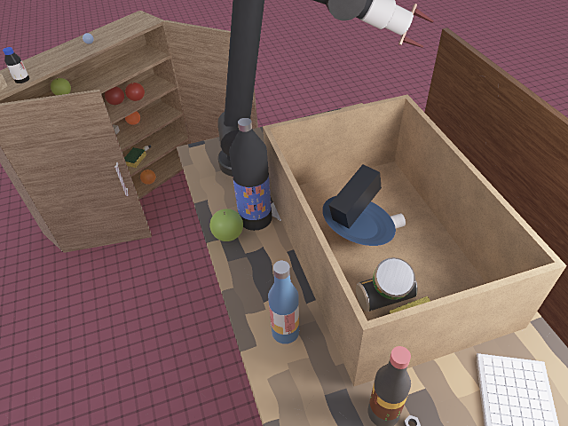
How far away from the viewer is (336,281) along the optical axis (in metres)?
0.873

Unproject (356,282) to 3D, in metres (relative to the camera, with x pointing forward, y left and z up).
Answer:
(1.113, -0.169, -0.163)

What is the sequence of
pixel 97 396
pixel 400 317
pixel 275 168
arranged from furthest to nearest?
1. pixel 97 396
2. pixel 275 168
3. pixel 400 317

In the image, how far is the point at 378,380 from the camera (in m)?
0.801

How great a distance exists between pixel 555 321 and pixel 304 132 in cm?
92.9

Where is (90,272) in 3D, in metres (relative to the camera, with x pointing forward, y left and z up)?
(2.050, 0.832, -0.258)

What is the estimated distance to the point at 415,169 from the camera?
50.83 inches

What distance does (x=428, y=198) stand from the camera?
126.4 centimetres

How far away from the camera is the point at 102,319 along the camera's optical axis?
6.200 feet

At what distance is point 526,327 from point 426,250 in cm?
27.4

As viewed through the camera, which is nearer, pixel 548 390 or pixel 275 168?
pixel 548 390

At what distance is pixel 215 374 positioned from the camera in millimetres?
1713

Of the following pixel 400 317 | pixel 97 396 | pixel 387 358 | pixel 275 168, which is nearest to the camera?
pixel 400 317

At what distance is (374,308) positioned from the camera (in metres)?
1.030

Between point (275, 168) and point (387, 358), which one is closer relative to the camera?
point (387, 358)

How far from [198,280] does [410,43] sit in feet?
4.154

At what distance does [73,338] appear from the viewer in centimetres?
183.4

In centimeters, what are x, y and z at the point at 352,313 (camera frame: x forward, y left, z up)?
(82.3, -11.9, -17.4)

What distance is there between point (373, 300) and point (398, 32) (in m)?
0.678

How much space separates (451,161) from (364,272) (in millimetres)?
331

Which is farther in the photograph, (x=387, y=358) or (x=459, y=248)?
(x=459, y=248)

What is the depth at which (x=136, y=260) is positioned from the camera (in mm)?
2088

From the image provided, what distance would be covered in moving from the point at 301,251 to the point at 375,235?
0.629 ft
